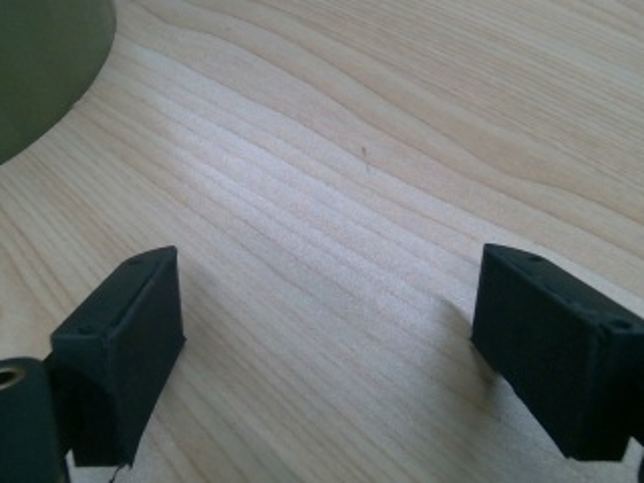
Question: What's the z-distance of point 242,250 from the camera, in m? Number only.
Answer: 0.114

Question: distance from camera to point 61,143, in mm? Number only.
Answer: 129

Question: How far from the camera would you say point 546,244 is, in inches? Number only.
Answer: 4.8

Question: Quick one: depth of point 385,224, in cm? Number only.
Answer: 12.1

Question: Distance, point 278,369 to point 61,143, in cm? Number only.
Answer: 9.7

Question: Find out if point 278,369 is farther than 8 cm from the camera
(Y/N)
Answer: Y.

